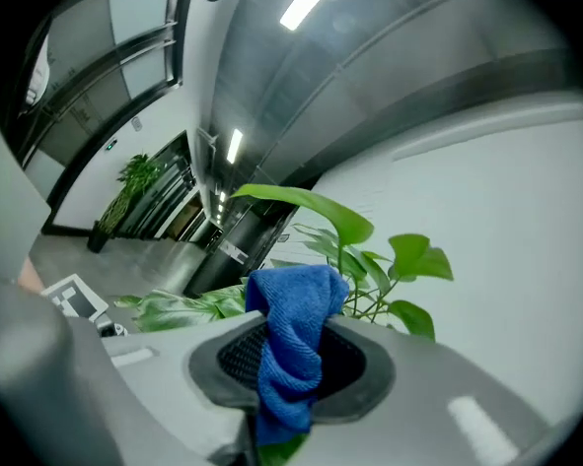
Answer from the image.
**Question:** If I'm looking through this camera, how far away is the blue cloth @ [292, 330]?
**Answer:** 8.0 cm.

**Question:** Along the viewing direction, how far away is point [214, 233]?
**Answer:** Depth: 468.6 cm.

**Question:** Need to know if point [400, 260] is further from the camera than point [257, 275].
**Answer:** yep

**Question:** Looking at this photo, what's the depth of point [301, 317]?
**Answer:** It's roughly 8.3 cm from the lens.

